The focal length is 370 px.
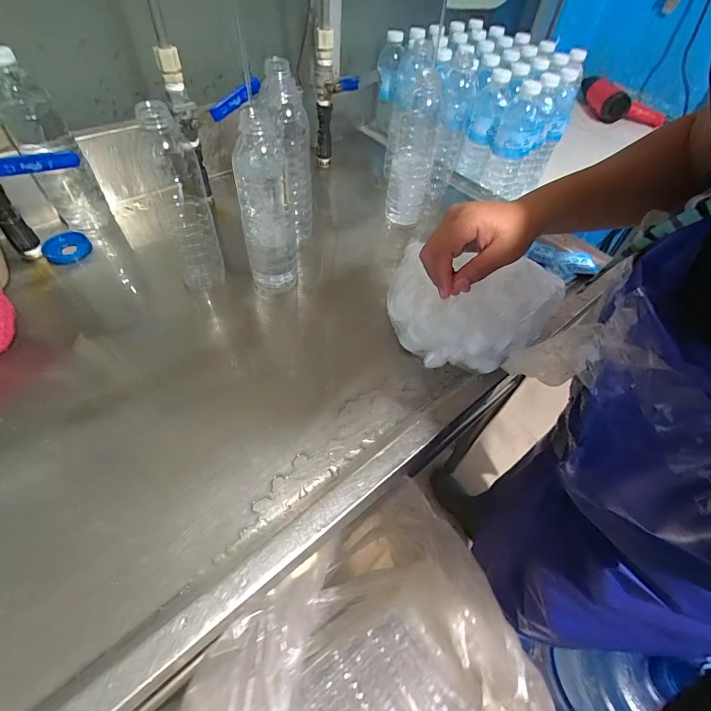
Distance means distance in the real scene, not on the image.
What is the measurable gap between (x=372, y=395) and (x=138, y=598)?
0.891 feet

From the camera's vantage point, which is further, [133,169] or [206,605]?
[133,169]

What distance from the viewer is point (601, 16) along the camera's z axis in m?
1.083

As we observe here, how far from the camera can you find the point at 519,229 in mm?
331

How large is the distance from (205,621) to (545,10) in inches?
58.32

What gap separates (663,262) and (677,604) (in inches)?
13.85

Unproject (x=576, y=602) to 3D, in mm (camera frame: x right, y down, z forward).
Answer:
(287, 321, 482)

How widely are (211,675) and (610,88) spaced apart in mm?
1583

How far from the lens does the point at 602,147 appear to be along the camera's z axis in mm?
1158

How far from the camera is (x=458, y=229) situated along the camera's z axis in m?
0.318

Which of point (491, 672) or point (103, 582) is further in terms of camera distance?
point (491, 672)

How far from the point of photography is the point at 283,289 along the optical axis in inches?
19.76

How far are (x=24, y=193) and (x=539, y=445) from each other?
1.017m

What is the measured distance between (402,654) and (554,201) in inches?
26.10

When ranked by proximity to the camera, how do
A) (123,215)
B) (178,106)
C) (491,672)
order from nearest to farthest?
(491,672) → (178,106) → (123,215)

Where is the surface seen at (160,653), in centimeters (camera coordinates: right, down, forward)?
(-14.1, 21.5, 26.9)

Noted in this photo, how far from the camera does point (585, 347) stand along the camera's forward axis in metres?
0.290

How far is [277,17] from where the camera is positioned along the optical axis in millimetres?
627

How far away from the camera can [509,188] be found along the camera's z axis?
71.5 cm

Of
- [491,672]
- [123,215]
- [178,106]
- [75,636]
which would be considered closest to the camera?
[75,636]

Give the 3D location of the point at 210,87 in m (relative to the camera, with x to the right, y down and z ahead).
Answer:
(-0.262, -0.485, 0.672)

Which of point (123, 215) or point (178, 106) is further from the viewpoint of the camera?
point (123, 215)

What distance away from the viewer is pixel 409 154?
1.846 ft
